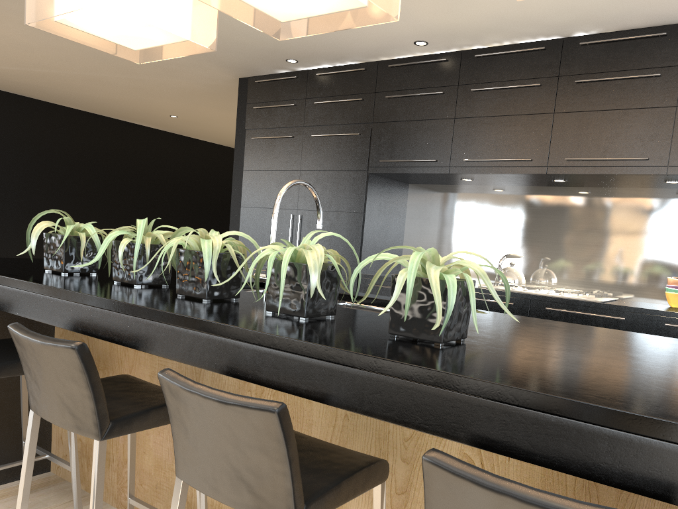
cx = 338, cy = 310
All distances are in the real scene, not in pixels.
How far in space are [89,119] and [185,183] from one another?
1.82 m

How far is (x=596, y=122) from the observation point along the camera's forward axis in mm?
3740

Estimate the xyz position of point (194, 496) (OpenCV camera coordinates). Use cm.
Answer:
(-57, 74, 232)

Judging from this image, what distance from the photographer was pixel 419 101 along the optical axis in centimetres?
445

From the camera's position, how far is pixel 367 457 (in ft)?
4.86

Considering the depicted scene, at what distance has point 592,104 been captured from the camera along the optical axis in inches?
148

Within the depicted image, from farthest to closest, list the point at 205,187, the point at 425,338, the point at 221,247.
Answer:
the point at 205,187, the point at 221,247, the point at 425,338

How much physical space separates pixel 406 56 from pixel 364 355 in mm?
3981

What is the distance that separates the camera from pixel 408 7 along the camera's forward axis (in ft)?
11.8

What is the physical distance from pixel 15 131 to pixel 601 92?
6.75 m

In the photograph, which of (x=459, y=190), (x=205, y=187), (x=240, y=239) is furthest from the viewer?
(x=205, y=187)

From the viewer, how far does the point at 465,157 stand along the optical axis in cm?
426

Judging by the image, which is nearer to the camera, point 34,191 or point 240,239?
point 240,239

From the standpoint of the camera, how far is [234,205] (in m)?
5.67

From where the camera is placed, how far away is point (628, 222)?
4282 millimetres

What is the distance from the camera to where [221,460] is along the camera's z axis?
1269mm

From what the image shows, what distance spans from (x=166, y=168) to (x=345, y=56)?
5.27 meters

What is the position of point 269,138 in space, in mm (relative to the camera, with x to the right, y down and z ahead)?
(-633, -1568, 5344)

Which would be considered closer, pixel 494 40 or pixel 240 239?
pixel 494 40

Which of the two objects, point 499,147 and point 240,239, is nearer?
point 499,147

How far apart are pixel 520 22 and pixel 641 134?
102 cm

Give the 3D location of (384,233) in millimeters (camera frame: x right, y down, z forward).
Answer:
(394, -668, 5082)

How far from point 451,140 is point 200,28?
2.36m
